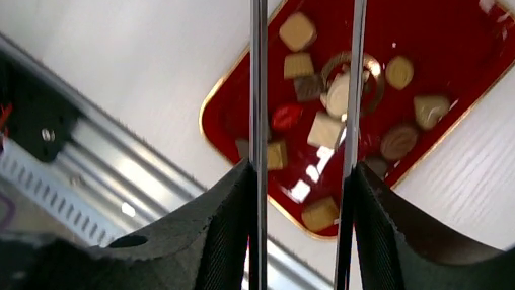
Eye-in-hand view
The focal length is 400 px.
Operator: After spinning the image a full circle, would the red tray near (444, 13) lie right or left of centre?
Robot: Right.
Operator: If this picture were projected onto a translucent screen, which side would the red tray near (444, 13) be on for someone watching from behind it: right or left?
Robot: Left.
